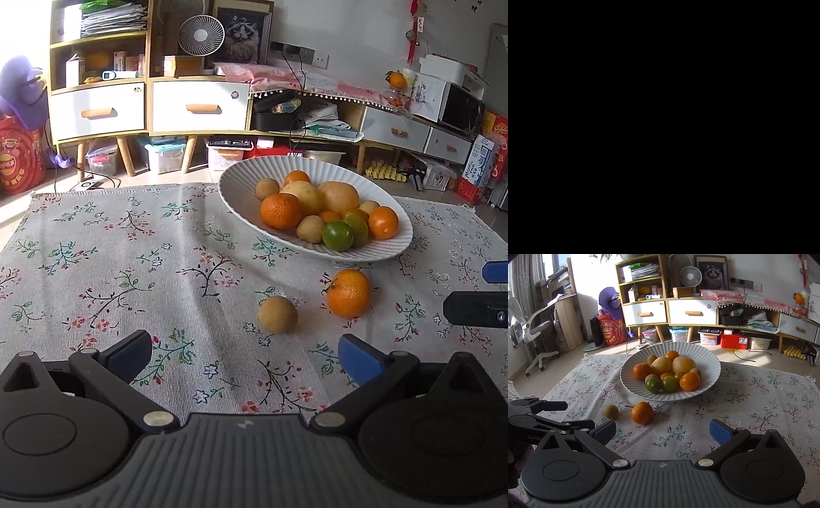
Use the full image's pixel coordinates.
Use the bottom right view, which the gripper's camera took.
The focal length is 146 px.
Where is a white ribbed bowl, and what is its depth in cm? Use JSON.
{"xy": [707, 355], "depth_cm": 31.5}
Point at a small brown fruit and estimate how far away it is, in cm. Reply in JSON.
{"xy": [611, 411], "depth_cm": 24.4}
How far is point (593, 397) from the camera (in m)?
0.298
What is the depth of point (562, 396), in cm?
31.3
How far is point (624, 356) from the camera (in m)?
0.426
